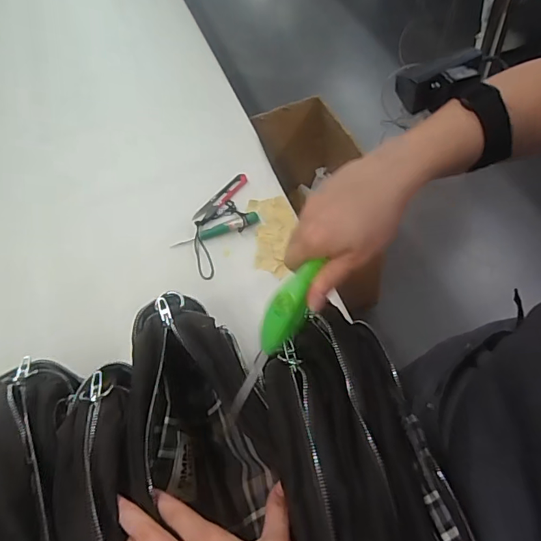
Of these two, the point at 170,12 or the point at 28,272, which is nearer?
the point at 28,272

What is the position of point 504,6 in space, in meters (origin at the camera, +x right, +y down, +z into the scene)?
(0.900, -1.014, 1.596)

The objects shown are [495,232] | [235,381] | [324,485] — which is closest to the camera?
[324,485]

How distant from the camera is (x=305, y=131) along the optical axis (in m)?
1.32

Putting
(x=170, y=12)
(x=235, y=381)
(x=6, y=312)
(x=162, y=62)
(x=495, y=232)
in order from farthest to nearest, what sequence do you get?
1. (x=495, y=232)
2. (x=170, y=12)
3. (x=162, y=62)
4. (x=6, y=312)
5. (x=235, y=381)

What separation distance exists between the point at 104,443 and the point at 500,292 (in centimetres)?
154.8

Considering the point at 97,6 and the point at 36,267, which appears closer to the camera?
the point at 36,267

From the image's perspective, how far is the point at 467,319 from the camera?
158.6cm

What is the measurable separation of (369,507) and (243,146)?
605mm

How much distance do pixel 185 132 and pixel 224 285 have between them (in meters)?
0.34

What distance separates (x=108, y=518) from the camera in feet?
1.11

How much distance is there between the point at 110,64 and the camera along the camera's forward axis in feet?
3.11

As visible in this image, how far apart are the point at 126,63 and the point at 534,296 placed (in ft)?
4.83

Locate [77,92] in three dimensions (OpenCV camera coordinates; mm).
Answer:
(-379, -353, 900)

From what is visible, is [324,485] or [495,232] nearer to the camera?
[324,485]

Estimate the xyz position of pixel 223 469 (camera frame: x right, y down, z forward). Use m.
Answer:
(-0.045, 0.201, 0.455)

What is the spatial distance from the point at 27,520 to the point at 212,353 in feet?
0.60

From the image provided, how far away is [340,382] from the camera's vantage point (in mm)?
377

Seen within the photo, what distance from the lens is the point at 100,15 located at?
40.69 inches

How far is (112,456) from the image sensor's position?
0.36m

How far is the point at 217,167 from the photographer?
0.76 m

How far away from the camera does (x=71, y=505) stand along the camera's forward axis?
0.35 m

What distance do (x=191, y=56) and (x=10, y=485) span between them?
808 millimetres
